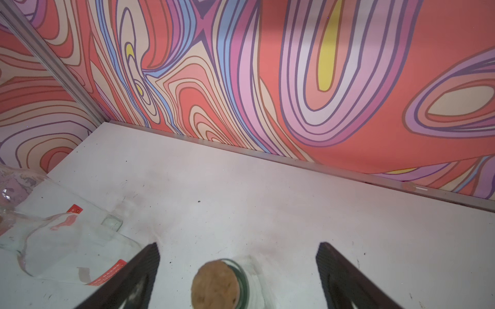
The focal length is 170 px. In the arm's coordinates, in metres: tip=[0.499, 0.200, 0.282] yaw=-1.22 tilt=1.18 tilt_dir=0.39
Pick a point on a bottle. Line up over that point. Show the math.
Bottle: pixel (67, 249)
Spot straight below the gripper: (253, 296)
Offset right in the image ≈ -0.207 m
Offset up in the image ≈ 0.029 m
Image right, in the arm's axes = (cos(yaw), sin(yaw)) = (cos(-1.22), sin(-1.22)) = (0.344, -0.939)
Image up, in the arm's axes = (-sin(yaw), cos(yaw)) = (0.939, 0.344)
Move = offset right × image right + offset up × image up = -0.207 × (0.344, -0.939) + 0.029 × (0.939, 0.344) = (-0.044, 0.204) m
Target = tip + move = (0.499, 0.200) + (-0.044, 0.204) = (0.455, 0.404) m
Length of the move = √((-0.044)² + 0.204²) = 0.209 m
Lined up before moving (within 0.02 m)? 0.209 ≥ 0.02, so no
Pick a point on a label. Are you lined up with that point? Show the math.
Label: pixel (76, 207)
Spot straight below the gripper: (253, 296)
Offset right in the image ≈ -0.306 m
Offset up in the image ≈ 0.110 m
Image right, in the arm's axes = (cos(yaw), sin(yaw)) = (cos(-1.22), sin(-1.22)) = (0.344, -0.939)
Image up, in the arm's axes = (-sin(yaw), cos(yaw)) = (0.939, 0.344)
Move = offset right × image right + offset up × image up = -0.306 × (0.344, -0.939) + 0.110 × (0.939, 0.344) = (-0.002, 0.325) m
Target = tip + move = (0.499, 0.200) + (-0.002, 0.325) = (0.497, 0.525) m
Length of the move = √((-0.002)² + 0.325²) = 0.325 m
Lined up (within 0.02 m)? 0.325 ≥ 0.02, so no
